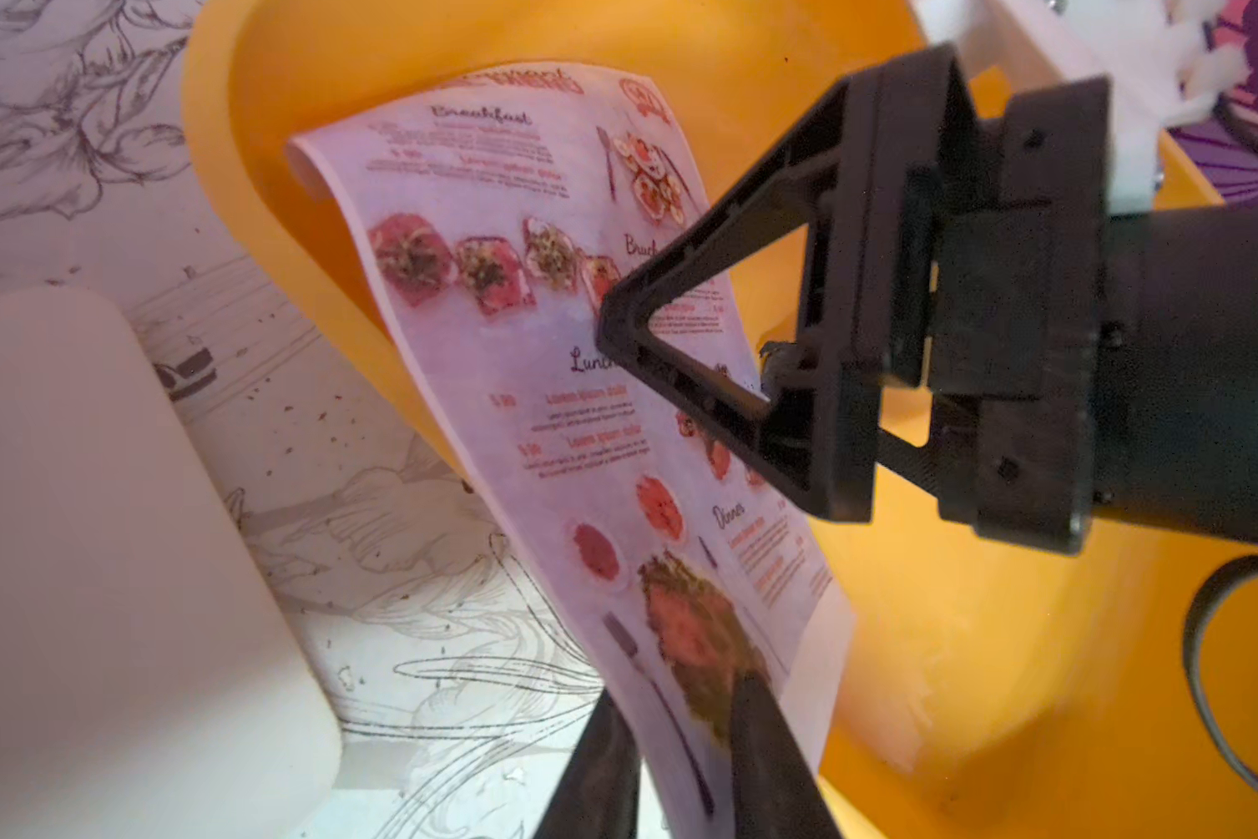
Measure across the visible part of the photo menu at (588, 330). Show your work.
True size ≈ 17.0 cm
Edges: (453, 80), (821, 759)
Size in pixels = sqrt((821 - 453)^2 + (759 - 80)^2) = 772 px
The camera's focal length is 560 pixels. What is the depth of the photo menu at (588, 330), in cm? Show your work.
Depth = focal length * true size / size in pixels = 560 * 17.0 / 772 = 12.3 cm
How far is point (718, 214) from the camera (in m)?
0.112
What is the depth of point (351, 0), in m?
0.141
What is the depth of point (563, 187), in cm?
15.1
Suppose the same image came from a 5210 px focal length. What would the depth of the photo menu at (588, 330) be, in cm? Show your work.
Depth = focal length * true size / size in pixels = 5210 * 17.0 / 772 = 114.7 cm
